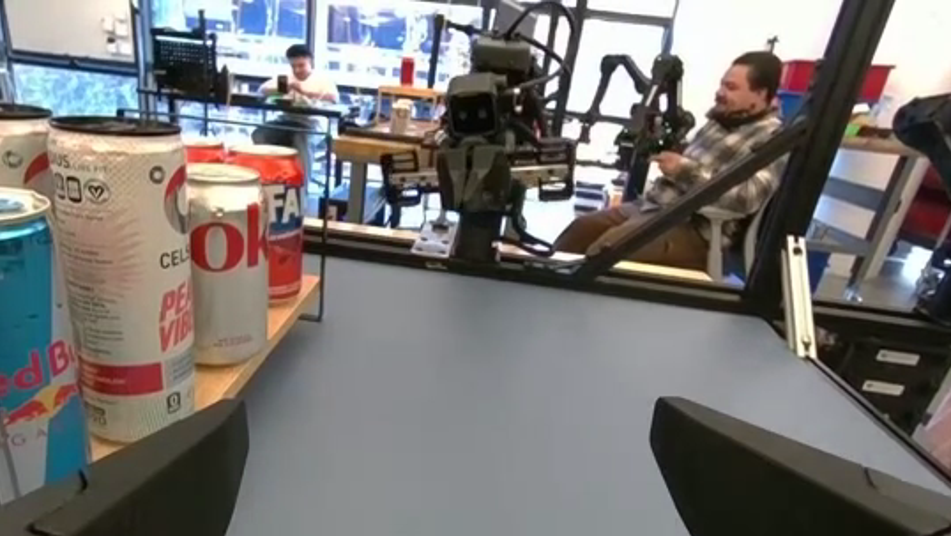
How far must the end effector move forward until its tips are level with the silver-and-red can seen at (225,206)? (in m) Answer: about 0.237 metres
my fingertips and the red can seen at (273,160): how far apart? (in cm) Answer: about 37.5 centimetres
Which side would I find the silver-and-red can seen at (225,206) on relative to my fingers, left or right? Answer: left
